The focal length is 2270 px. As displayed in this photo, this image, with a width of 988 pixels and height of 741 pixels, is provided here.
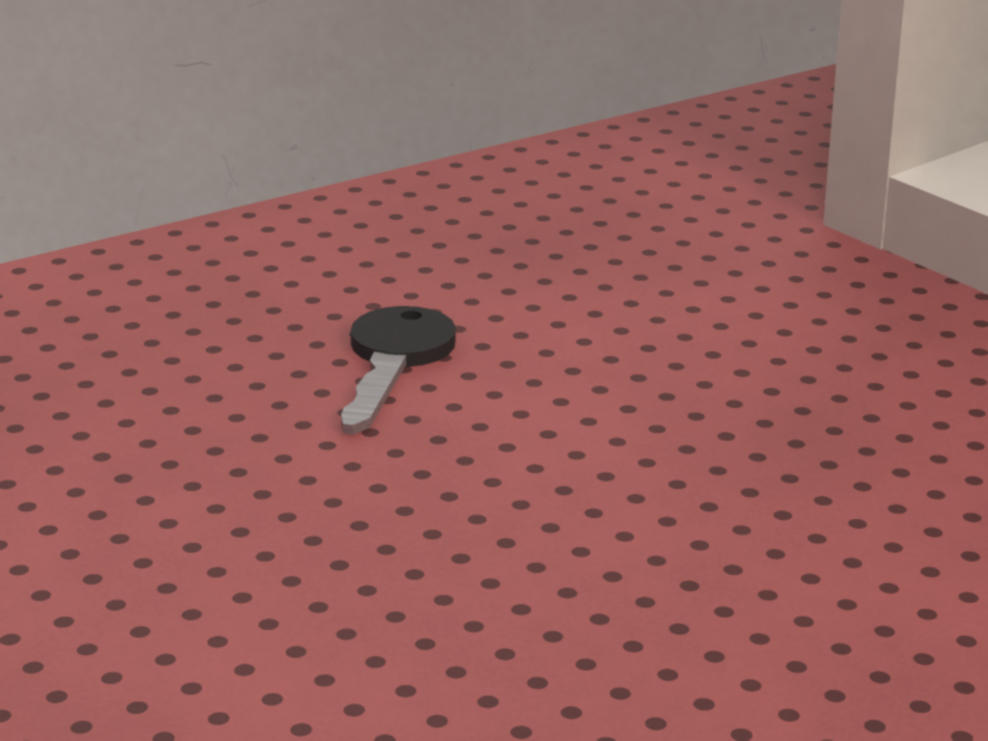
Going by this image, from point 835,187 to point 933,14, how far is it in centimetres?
4.2

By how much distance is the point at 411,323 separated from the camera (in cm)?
42.2

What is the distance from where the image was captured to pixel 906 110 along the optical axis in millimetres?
449

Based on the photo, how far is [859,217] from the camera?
0.462m

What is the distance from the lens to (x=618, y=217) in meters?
0.473

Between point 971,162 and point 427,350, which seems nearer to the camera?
point 427,350

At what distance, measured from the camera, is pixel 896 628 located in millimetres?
339

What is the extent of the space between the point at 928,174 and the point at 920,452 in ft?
0.287

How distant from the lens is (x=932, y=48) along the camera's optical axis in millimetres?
447

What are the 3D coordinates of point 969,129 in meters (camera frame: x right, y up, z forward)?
(0.097, 0.049, 0.465)

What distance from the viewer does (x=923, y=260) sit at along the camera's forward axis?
45.2 centimetres

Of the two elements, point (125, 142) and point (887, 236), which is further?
point (125, 142)

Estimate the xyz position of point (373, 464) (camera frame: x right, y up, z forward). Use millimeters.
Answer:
(-20, -16, 382)

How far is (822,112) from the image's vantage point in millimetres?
527

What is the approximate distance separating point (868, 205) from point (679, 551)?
127 millimetres

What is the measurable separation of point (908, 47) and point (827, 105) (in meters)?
0.090

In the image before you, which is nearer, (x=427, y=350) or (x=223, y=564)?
(x=223, y=564)

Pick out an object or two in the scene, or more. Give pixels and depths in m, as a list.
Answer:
- key [393, 352]: 0.412 m
